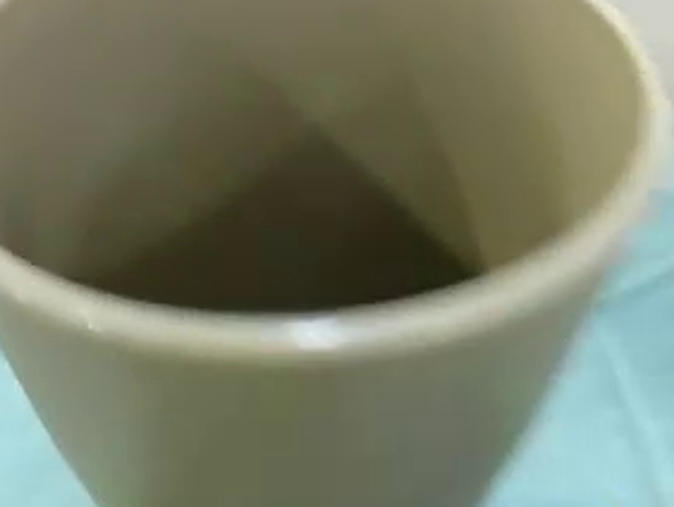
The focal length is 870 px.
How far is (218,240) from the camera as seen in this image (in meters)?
0.15

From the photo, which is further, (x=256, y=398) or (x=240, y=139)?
(x=240, y=139)

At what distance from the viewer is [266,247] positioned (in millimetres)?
150

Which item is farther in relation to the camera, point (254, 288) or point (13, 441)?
point (13, 441)

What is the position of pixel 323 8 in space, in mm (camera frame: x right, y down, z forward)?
(-2, -37, 129)

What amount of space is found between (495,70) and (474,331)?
0.06 metres

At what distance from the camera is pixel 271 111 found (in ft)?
0.45

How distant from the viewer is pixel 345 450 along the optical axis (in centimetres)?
8.4

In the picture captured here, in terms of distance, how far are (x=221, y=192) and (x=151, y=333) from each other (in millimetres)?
74

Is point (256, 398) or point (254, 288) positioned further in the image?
point (254, 288)

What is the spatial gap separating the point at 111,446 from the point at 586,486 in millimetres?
183

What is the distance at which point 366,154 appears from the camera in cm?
14.0

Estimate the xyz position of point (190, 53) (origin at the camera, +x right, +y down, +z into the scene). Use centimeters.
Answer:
(-2.2, -3.1, 12.9)

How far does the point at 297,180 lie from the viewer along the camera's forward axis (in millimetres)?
144

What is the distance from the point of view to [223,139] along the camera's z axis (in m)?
0.14

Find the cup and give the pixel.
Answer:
(288, 269)

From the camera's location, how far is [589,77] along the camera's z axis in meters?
0.11
